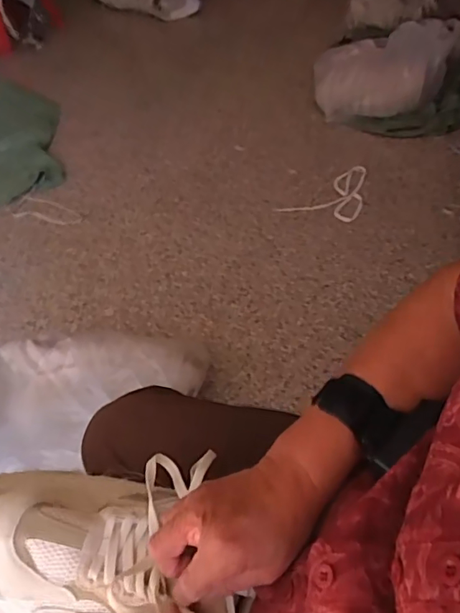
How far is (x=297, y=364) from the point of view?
1.057 m

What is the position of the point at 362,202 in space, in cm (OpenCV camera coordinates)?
(35.6, -27.9, 132.0)

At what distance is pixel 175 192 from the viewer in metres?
1.437

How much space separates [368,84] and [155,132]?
685 millimetres

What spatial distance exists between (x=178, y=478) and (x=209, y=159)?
1.289m

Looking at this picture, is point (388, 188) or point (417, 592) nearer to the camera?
point (417, 592)

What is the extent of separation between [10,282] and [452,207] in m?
1.161

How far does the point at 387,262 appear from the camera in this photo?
3.901 feet

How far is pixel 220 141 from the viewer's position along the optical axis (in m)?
1.611

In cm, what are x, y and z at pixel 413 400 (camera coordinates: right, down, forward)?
(13.5, 6.9, 36.3)

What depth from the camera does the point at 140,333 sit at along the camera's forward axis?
1158 mm

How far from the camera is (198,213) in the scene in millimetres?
1372

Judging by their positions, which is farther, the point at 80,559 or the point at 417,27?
the point at 417,27

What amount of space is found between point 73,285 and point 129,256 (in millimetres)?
160

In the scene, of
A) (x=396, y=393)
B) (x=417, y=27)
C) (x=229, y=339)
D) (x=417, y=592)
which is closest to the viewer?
(x=417, y=592)

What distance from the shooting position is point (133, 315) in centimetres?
120.3

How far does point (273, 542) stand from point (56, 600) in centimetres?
17.0

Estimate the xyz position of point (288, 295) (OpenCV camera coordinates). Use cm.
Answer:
(14.0, -2.6, 118.4)

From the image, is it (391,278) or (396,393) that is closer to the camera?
(396,393)

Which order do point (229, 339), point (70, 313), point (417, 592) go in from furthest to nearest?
point (70, 313) → point (229, 339) → point (417, 592)

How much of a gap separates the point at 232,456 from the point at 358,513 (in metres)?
0.184

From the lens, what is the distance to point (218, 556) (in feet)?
1.034

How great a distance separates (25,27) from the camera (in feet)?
7.060
